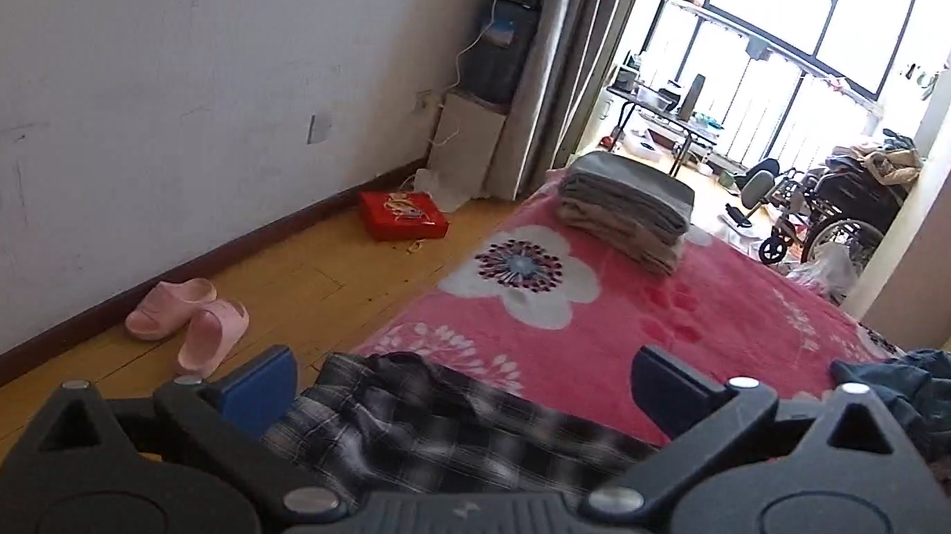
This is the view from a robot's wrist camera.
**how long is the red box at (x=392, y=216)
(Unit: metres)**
0.272

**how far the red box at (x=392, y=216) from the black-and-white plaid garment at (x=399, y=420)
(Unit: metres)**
1.183

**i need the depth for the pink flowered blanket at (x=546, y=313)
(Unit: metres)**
0.664

